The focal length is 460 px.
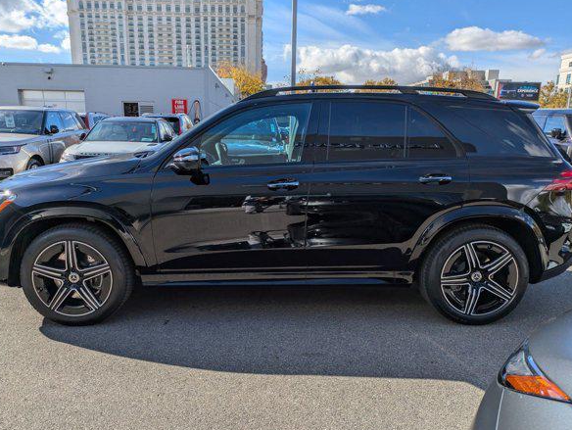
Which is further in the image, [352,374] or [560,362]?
[352,374]

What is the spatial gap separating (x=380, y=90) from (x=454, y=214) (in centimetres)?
118

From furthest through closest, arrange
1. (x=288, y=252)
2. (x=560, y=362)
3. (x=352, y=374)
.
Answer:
(x=288, y=252) > (x=352, y=374) > (x=560, y=362)

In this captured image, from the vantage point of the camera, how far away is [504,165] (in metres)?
3.61

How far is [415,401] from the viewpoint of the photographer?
2692 millimetres

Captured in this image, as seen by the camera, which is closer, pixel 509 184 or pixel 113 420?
pixel 113 420

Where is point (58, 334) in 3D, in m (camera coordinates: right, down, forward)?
(-1.74, 0.91, 3.46)

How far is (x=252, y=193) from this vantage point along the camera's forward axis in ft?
11.2

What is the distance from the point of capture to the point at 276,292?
435 centimetres

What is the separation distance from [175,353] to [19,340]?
120 centimetres

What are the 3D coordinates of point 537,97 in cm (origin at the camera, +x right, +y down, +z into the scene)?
(3612, -1689, 6615)

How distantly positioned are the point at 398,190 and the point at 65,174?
8.42 ft

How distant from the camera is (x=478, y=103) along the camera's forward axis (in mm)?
3756

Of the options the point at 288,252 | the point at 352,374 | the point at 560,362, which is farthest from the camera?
the point at 288,252

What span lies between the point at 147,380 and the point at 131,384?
97mm

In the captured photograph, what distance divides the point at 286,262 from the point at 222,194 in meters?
0.72

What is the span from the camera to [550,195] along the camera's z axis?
3622mm

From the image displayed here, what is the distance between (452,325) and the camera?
3.71m

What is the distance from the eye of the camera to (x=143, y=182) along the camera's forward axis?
3.42 m

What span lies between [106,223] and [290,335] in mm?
1629

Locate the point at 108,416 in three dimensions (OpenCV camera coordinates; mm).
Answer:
(-986, 1119, 2508)

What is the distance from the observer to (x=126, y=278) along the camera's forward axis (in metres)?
3.53
